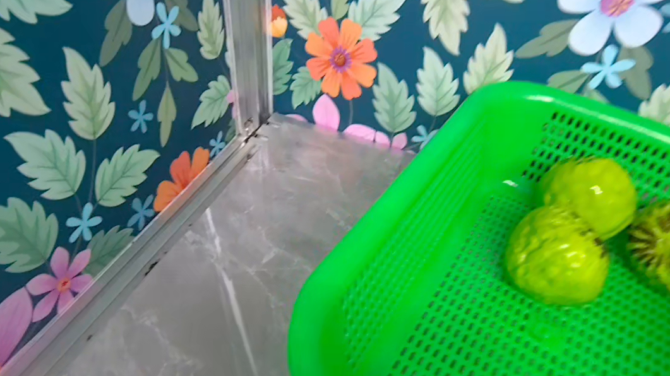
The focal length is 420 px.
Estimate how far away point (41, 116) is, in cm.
30.5
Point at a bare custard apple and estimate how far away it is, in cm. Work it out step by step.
Location: (559, 259)
Edges: (537, 299), (579, 217)
Size in pixels = √((579 - 537)² + (299 - 217)²) = 92 px
True size ≈ 6.5 cm
Depth = focal length × true size / size in pixels = 420 × 6.5 / 92 = 29.7 cm
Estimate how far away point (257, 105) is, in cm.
53.6
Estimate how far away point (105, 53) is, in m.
0.34
